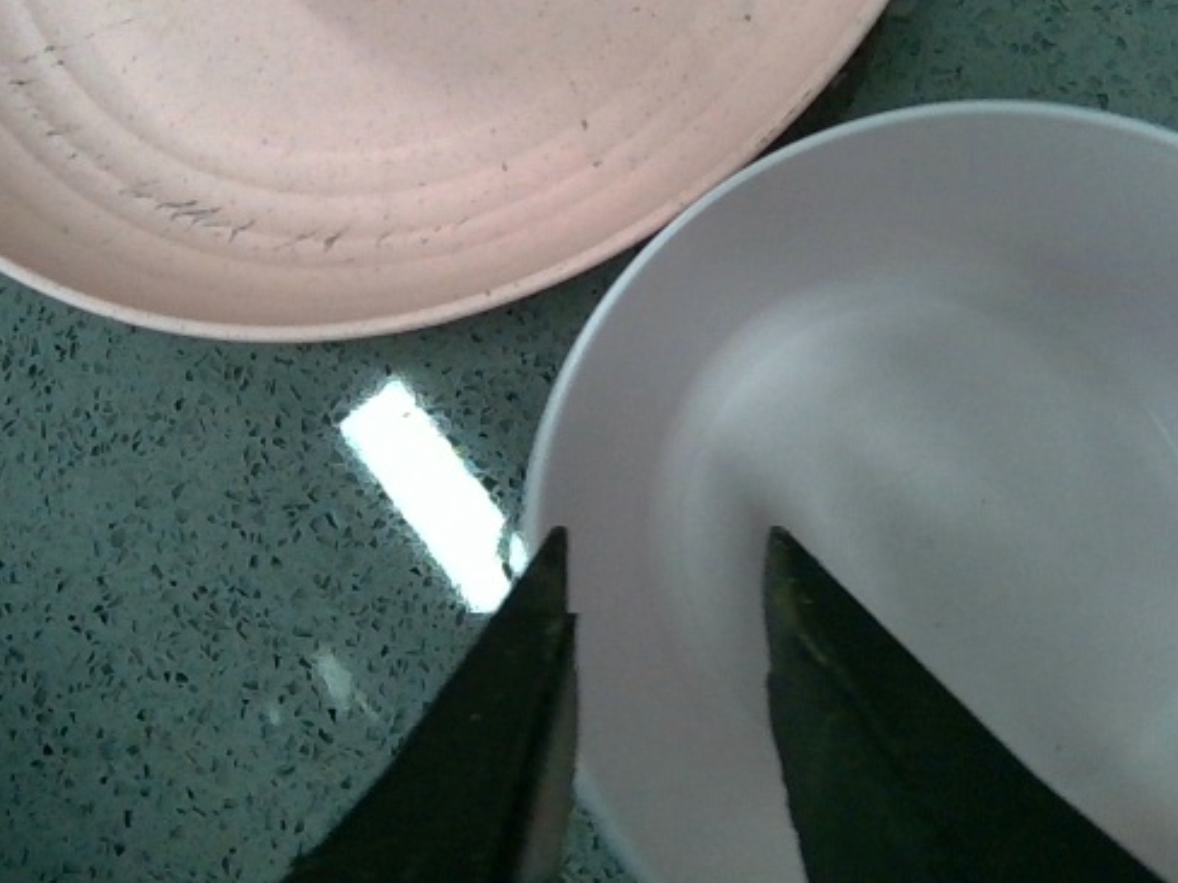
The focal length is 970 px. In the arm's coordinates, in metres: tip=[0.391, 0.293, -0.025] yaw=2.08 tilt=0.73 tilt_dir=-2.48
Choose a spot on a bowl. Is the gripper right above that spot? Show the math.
Bowl: pixel (1002, 449)
Going straight down, the gripper lands at: (660, 545)
Gap right in the picture ≈ 0.057 m
Gap up in the picture ≈ 0.016 m
Picture right, in the arm's axes = (cos(yaw), sin(yaw)) = (cos(2.08), sin(2.08)) = (-0.487, 0.873)
Picture up, in the arm's axes = (-sin(yaw), cos(yaw)) = (-0.873, -0.487)
Move = gap right × picture right + gap up × picture up = 0.057 × (-0.487, 0.873) + 0.016 × (-0.873, -0.487) = (-0.042, 0.042) m
Goal = tip + move = (0.391, 0.293) + (-0.042, 0.042) = (0.349, 0.335) m
Distance to move = √((-0.042)² + 0.042²) = 0.059 m
Lined up (within 0.02 m)? 0.059 ≥ 0.02, so no
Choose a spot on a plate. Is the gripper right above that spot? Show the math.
Plate: pixel (397, 83)
Going straight down, the gripper lands at: (660, 545)
Gap right in the picture ≈ -0.050 m
Gap up in the picture ≈ 0.085 m
Picture right, in the arm's axes = (cos(yaw), sin(yaw)) = (cos(2.08), sin(2.08)) = (-0.487, 0.873)
Picture up, in the arm's axes = (-sin(yaw), cos(yaw)) = (-0.873, -0.487)
Move = gap right × picture right + gap up × picture up = -0.050 × (-0.487, 0.873) + 0.085 × (-0.873, -0.487) = (-0.050, -0.085) m
Goal = tip + move = (0.391, 0.293) + (-0.050, -0.085) = (0.341, 0.208) m
Distance to move = √((-0.050)² + (-0.085)²) = 0.099 m
Lined up (within 0.02 m)? 0.099 ≥ 0.02, so no
